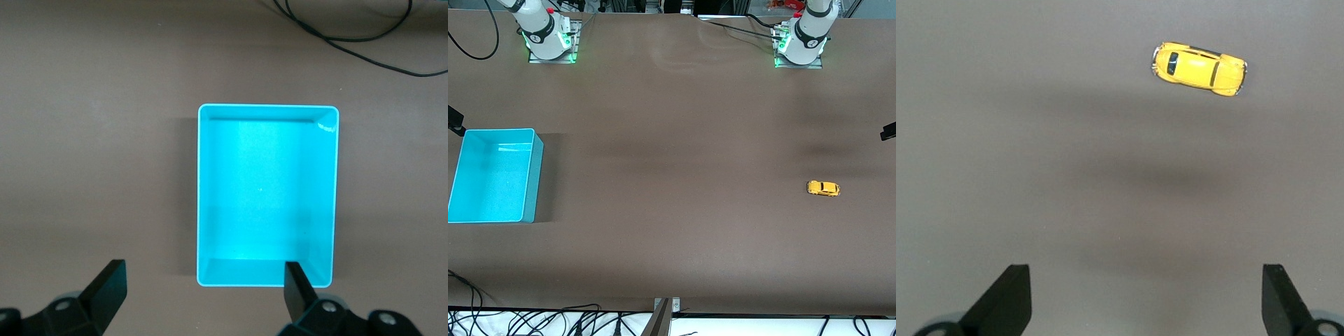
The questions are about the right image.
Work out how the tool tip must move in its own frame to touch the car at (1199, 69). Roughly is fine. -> right by 4 cm; up by 10 cm; forward by 30 cm
